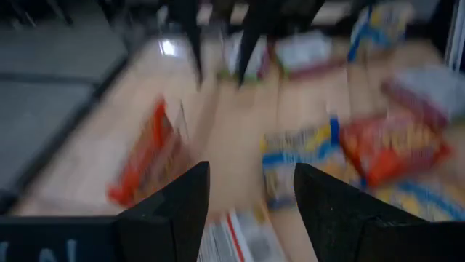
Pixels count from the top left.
the packet at (393, 146) lateral side relative to the gripper:
right
the packet at (393, 146) along-axis offset from fingertips (centimetres):
21.1
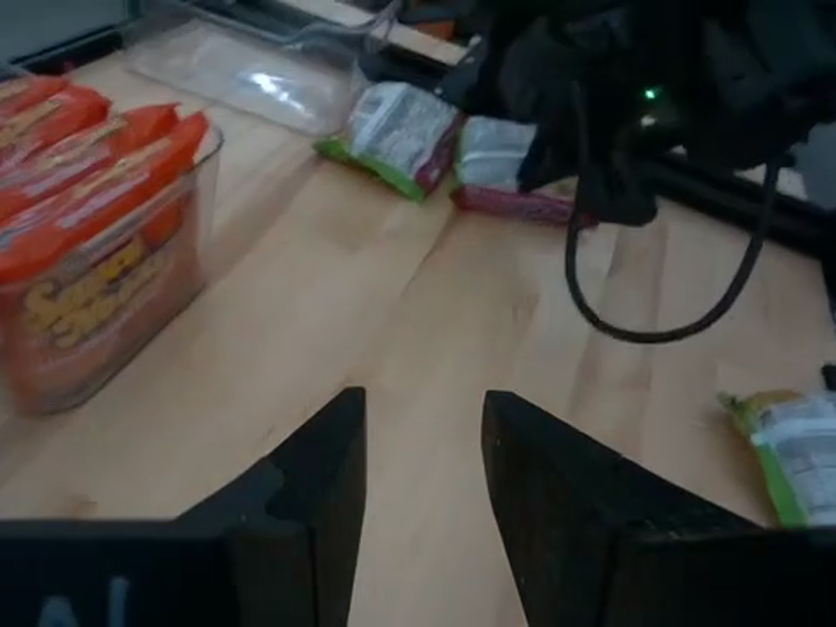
the orange-red Maruchan packet at (94, 147) lateral side relative to the gripper:
left
the orange spicy chicken packet at (84, 269) along-axis offset from fingertips (centimetres):
14.7
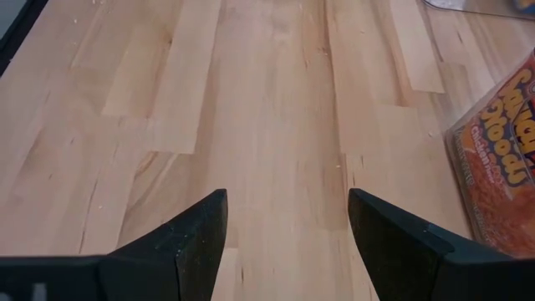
the orange-red Maruchan packet lateral side relative to the gripper:
right
the orange-red Maruchan packet along-axis offset from fingertips (centimetres):
11.5
